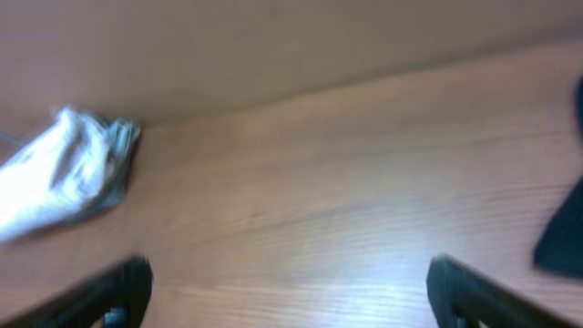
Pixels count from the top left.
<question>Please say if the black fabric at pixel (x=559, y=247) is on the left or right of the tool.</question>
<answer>right</answer>
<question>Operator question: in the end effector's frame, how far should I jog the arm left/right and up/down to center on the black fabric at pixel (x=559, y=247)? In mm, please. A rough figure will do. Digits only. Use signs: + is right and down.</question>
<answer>316, 162</answer>
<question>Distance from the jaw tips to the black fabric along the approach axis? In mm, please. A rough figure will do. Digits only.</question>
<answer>202</answer>
